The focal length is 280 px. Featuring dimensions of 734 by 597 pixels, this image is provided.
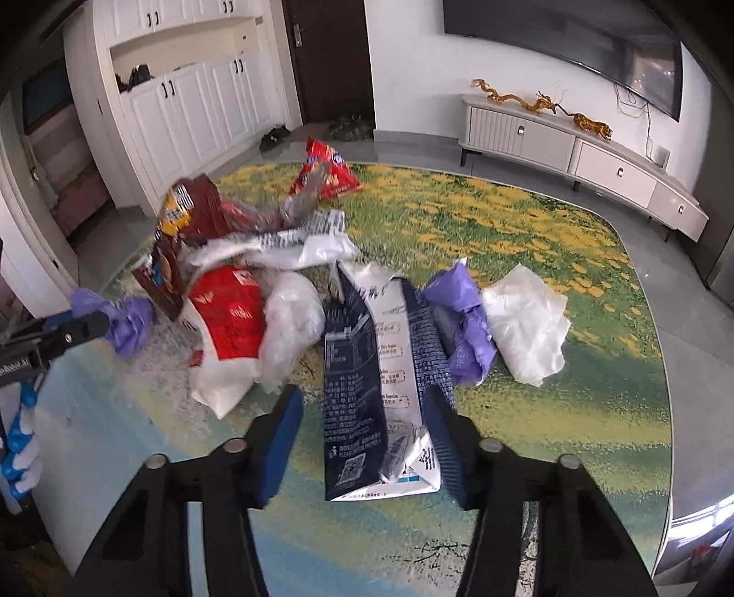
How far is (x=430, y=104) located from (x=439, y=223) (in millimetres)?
1696

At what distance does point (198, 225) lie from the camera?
0.572ft

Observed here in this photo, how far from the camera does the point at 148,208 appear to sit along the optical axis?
1.38 metres

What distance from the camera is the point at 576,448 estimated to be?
0.11 meters

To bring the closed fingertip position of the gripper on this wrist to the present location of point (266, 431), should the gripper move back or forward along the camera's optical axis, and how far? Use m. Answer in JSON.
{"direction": "back", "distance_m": 0.048}

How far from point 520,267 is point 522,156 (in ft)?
4.86

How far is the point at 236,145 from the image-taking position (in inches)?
71.12

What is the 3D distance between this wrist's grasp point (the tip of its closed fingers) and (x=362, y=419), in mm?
14

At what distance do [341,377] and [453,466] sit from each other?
7.7 centimetres

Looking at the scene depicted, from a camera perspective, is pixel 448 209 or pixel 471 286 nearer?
pixel 471 286

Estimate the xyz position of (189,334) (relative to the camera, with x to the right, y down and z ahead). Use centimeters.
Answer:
(-13.4, 1.1, 18.9)

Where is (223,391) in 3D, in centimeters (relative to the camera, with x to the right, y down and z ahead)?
(-7.2, 3.7, 13.1)

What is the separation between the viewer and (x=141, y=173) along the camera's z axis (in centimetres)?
117.0

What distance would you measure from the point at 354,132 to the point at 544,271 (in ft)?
6.45

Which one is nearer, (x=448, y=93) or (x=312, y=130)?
(x=448, y=93)

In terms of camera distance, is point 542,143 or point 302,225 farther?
point 542,143

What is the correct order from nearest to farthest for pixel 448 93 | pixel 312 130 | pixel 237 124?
pixel 448 93
pixel 237 124
pixel 312 130

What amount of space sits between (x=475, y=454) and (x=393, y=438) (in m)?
0.05

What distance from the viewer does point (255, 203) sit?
305 mm

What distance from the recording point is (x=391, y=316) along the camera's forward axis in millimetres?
154

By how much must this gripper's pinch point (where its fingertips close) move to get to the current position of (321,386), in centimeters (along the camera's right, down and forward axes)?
(-2.4, 0.1, 2.7)

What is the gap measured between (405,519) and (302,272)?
0.18 m

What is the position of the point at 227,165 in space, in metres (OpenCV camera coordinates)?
(-1.052, -1.210, 1.782)

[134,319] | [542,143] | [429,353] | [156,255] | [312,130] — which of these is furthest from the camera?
[312,130]

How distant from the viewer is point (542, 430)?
0.12 metres

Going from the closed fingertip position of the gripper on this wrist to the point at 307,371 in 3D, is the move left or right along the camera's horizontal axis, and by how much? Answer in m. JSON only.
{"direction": "left", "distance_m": 0.033}

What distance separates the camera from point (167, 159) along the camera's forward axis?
1303 millimetres
